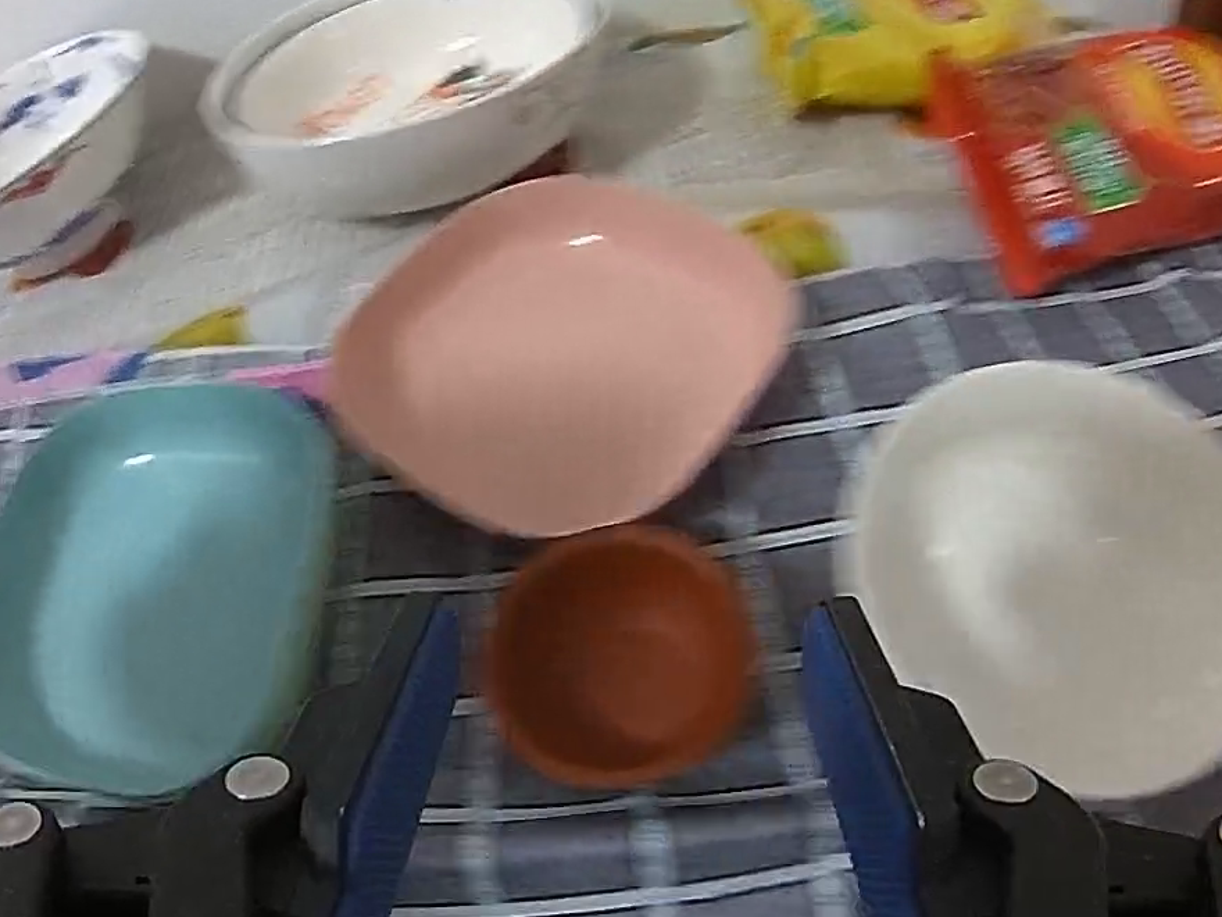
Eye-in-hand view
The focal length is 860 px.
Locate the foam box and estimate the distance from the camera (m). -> This image doesn't seem to have a foam box in it.
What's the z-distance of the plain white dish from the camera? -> 0.218 m.
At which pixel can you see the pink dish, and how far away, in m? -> (567, 350), 0.309 m
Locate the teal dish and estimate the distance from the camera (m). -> (150, 587), 0.253 m
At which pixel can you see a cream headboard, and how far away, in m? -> This photo doesn't show any cream headboard.
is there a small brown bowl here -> Yes.
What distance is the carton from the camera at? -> I can't spot any carton.
